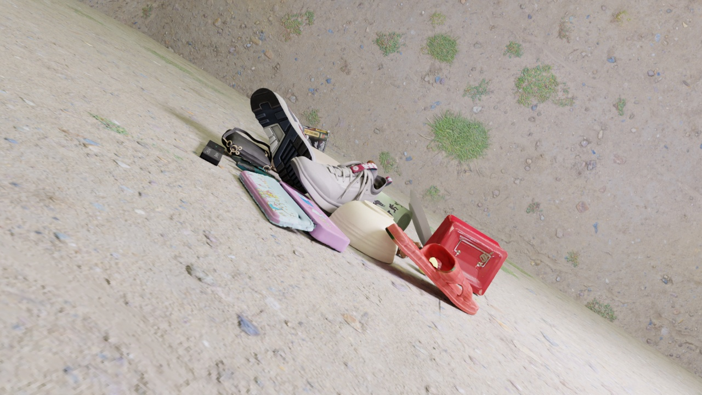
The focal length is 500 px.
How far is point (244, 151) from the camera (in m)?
1.025
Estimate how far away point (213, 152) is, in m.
0.939
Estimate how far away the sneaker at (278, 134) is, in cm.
110.6
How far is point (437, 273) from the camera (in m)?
0.889
